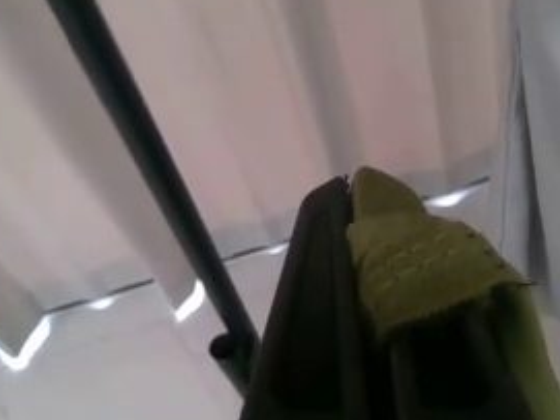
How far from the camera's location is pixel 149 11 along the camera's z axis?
41.83 inches

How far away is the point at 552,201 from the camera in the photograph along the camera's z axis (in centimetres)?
65.2

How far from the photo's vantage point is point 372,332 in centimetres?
8.4

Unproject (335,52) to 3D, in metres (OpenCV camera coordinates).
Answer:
(0.098, -0.270, 1.151)

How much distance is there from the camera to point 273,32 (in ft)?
3.522

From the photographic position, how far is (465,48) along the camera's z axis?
1211 mm

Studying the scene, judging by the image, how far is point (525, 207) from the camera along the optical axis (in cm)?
73.0

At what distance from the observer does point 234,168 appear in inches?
53.31

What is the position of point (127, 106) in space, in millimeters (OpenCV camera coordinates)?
(-81, -55, 359)

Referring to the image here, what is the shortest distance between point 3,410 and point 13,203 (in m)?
0.456

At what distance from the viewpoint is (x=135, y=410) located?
1.349 metres

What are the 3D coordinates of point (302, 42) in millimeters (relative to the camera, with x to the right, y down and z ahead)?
(39, -270, 1084)

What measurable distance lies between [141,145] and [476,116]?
108.9 centimetres

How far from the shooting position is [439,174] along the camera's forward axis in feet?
4.786

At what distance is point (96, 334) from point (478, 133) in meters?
0.935

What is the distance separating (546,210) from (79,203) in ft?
3.057
